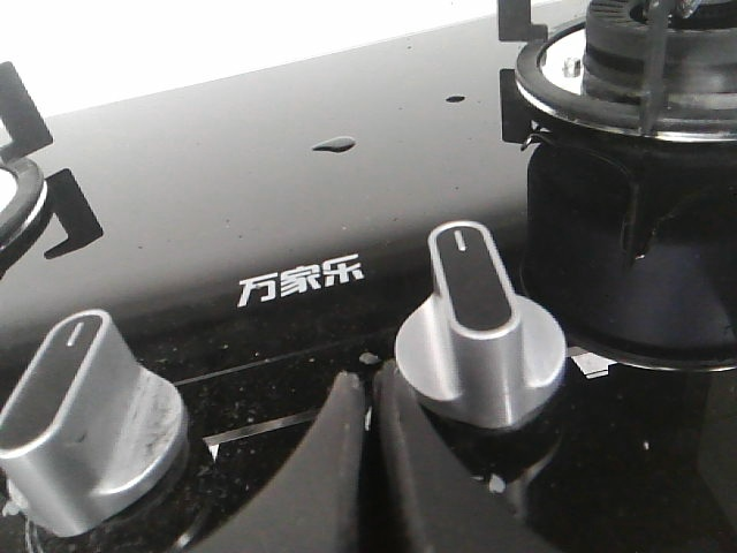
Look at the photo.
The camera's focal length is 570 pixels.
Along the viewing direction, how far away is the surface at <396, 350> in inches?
6 inches

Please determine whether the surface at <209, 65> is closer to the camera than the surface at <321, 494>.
no

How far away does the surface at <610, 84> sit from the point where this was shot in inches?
11 inches

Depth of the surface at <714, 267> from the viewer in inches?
7 inches

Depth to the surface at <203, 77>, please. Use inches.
20 inches

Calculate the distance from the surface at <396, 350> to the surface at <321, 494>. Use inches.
3 inches

